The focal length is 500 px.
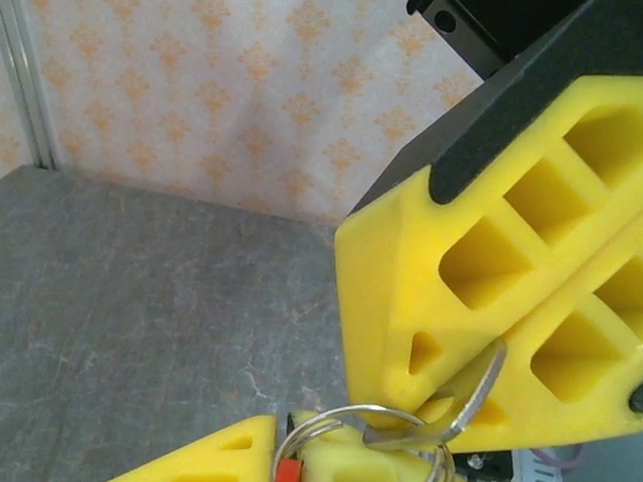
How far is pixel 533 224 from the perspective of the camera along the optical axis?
76 millimetres

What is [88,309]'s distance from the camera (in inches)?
22.95

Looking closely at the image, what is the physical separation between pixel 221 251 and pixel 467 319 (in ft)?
2.152

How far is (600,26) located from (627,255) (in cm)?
3.0

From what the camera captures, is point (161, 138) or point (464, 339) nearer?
point (464, 339)

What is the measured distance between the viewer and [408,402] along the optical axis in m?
0.071

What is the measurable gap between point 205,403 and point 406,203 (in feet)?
1.572

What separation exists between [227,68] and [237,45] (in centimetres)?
3.8

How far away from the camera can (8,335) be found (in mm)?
536

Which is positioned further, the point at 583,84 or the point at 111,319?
the point at 111,319

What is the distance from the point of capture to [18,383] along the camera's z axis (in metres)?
0.487

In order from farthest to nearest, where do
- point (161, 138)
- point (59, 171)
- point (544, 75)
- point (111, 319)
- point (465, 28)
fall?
point (59, 171), point (161, 138), point (111, 319), point (465, 28), point (544, 75)

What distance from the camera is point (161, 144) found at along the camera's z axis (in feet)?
2.747

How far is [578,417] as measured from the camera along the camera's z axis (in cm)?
7.3

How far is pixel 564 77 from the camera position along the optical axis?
67mm

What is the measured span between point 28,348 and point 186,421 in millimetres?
209

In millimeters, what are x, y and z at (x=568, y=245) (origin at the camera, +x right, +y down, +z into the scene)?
(33, 1, 69)

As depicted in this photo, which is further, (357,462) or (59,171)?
(59,171)

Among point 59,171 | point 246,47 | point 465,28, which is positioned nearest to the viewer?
point 465,28

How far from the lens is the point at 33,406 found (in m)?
0.469

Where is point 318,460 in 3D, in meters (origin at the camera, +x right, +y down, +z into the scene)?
(-0.001, 0.032, 0.071)

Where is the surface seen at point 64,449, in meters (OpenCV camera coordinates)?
(-0.240, 0.196, 0.437)

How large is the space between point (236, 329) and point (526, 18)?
523 mm
